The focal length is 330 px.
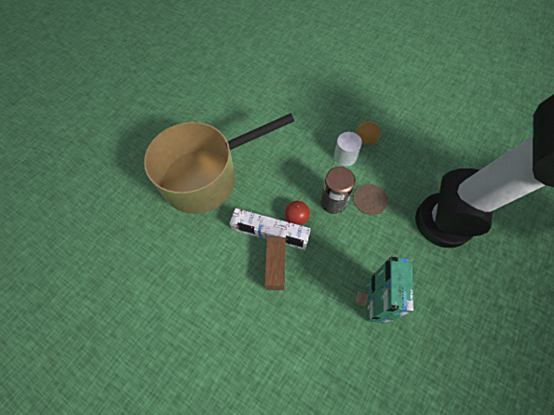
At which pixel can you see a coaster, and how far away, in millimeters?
(371, 199), 832 millimeters

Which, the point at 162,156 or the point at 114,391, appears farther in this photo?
the point at 162,156

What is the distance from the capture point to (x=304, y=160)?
89.2cm

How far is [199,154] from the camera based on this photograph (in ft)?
2.962

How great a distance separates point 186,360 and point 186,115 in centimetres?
66.2

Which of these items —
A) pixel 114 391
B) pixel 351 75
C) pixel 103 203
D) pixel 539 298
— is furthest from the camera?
pixel 351 75

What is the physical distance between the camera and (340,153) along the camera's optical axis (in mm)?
847

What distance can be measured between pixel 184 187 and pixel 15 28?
0.945 metres

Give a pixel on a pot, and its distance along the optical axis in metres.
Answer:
[197,164], 0.890 metres

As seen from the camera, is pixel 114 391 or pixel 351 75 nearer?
pixel 114 391

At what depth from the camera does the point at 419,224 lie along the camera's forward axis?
783 mm

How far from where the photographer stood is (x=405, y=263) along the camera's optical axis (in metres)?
0.577

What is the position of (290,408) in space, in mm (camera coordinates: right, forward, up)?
(27, 640, -395)

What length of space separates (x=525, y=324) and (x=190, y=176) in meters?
0.849

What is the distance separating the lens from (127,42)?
3.661ft

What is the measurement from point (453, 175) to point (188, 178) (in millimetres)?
636

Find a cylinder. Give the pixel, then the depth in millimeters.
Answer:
[347,148], 826 millimeters

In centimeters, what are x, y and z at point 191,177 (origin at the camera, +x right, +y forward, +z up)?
(-22.8, 87.2, 8.1)

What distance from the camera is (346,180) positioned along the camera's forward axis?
2.369 ft

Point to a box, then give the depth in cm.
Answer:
[270, 228], 75.8 cm

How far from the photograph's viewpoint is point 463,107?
0.962 m
